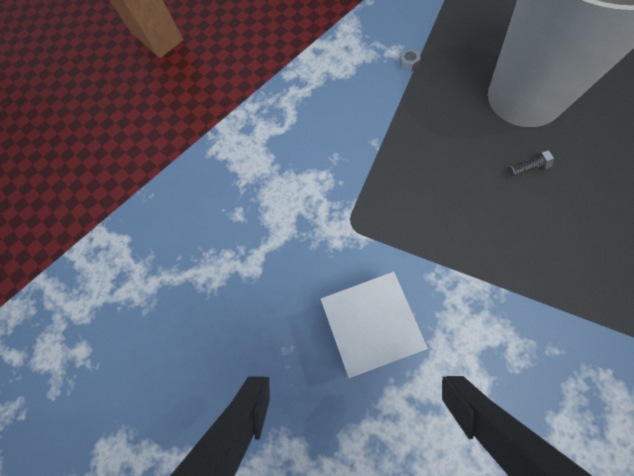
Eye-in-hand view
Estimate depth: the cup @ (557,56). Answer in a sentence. The range from the camera to the cup @ (557,56) is 0.222 m.
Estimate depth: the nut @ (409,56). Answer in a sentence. The range from the camera to the nut @ (409,56) is 0.324 m.
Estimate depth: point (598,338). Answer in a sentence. The range from the camera to point (598,338) is 0.239 m.
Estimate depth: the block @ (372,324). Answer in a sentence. The range from the camera to the block @ (372,324) is 0.210 m.
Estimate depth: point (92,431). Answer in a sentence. The range from the camera to point (92,431) is 0.251 m.
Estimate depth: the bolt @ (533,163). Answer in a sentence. The range from the camera to the bolt @ (533,163) is 0.274 m.
